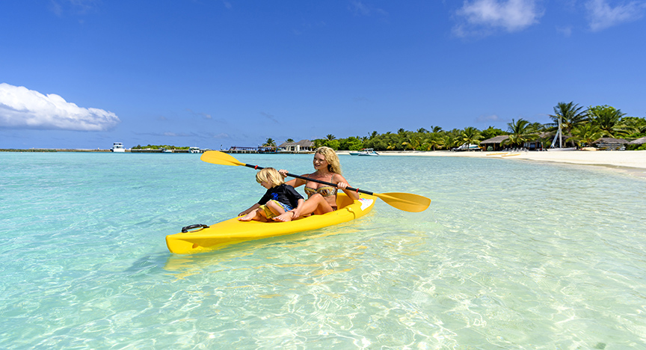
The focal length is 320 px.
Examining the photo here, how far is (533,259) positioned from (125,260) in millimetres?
4535

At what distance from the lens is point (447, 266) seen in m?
3.37

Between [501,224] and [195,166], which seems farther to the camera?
[195,166]

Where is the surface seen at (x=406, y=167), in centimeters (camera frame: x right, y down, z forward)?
(599, -56, 2331)

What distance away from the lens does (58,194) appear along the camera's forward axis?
8.94 metres

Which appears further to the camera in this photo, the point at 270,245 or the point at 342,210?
the point at 342,210

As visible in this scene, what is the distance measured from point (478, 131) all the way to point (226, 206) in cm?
5955

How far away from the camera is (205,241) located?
3.50 metres

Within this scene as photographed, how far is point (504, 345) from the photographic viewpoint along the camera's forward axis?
206 centimetres

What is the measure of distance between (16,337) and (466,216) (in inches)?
234

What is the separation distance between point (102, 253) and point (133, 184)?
8.99 meters

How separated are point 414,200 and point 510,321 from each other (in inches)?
117

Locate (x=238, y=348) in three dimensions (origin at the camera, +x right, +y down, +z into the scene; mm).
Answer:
(-534, 1100, 2062)

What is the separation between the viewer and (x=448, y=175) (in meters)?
15.4

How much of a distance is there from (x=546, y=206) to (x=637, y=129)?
1761 inches

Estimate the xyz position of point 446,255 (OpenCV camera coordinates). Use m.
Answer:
(1.42, 0.92, 3.72)

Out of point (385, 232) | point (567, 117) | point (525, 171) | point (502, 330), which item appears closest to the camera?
point (502, 330)

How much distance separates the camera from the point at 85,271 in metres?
3.34

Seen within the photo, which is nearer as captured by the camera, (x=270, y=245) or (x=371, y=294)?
(x=371, y=294)

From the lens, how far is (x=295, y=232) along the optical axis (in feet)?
13.5

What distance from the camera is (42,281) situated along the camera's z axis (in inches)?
122

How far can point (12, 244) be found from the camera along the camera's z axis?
4320mm

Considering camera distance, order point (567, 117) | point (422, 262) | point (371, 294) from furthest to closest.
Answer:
point (567, 117)
point (422, 262)
point (371, 294)
